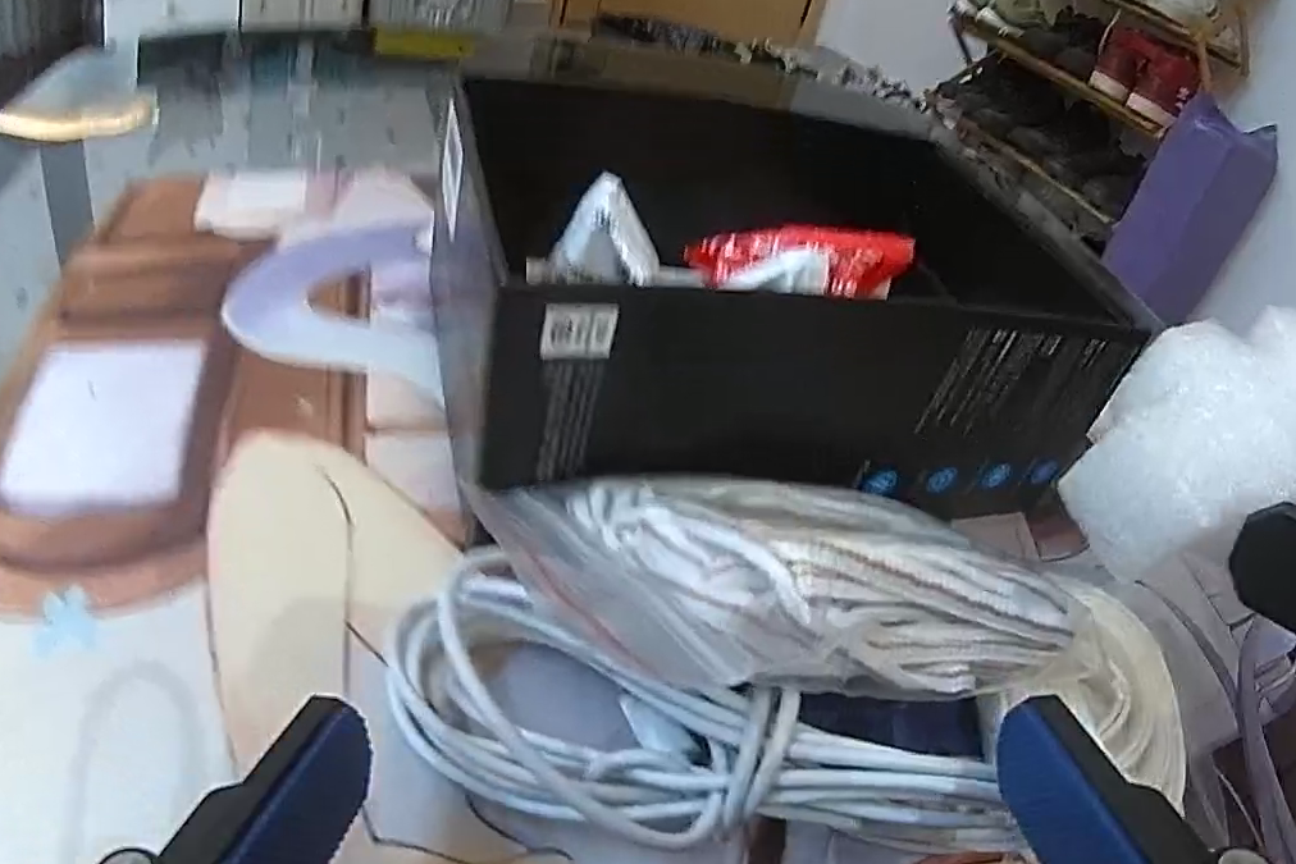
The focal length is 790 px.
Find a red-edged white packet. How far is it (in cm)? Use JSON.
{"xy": [757, 260], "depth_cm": 19.8}
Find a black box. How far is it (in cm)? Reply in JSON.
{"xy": [957, 393], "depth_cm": 18.1}
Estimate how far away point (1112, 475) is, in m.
0.107
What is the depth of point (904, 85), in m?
1.929
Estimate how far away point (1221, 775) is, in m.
0.179
